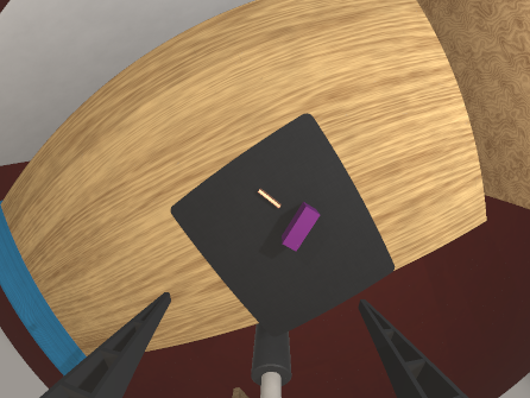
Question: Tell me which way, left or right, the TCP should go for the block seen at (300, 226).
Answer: right

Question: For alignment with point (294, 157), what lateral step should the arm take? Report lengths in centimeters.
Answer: 3.9 cm right

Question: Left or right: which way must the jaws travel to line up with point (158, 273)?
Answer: left

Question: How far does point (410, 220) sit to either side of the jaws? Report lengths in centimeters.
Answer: 24.9 cm right

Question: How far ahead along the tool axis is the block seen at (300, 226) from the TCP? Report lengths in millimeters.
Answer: 227 mm

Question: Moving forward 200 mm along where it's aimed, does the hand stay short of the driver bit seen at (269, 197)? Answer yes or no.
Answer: yes

